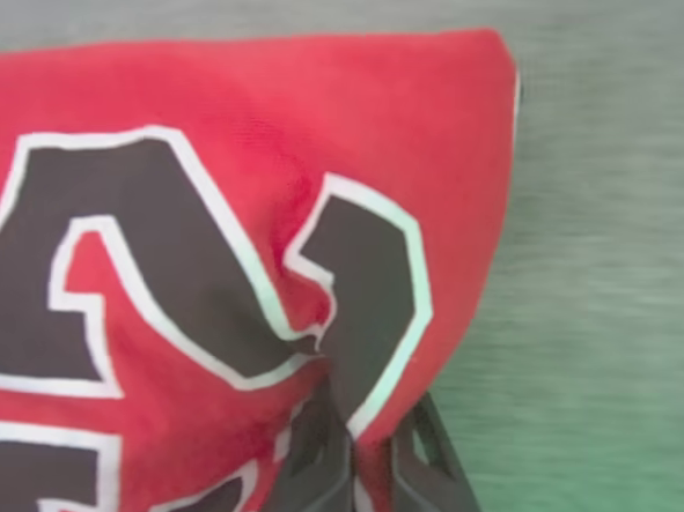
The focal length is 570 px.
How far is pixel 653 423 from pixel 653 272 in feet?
0.095

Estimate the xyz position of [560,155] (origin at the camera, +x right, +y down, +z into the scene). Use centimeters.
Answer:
(4.5, -2.1, 11.8)

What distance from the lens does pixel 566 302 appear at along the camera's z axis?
111 mm

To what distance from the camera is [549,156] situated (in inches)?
4.65

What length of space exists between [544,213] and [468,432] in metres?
0.047

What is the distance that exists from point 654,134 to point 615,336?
0.139 feet

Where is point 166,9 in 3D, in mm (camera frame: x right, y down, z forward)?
(-44, -61, 147)

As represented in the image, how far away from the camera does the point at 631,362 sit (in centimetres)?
10.6

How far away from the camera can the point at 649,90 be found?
0.384 feet

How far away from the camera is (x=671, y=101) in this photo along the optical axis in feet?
0.380

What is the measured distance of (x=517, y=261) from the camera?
11.5 cm

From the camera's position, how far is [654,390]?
0.341ft

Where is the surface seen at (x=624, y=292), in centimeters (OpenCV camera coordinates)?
(5.5, 0.7, 10.9)

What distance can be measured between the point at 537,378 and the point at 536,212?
0.111 ft

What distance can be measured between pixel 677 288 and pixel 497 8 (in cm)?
7.2

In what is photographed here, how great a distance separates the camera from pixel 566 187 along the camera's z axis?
4.56 inches

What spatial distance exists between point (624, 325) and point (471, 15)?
75 millimetres

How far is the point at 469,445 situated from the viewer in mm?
109
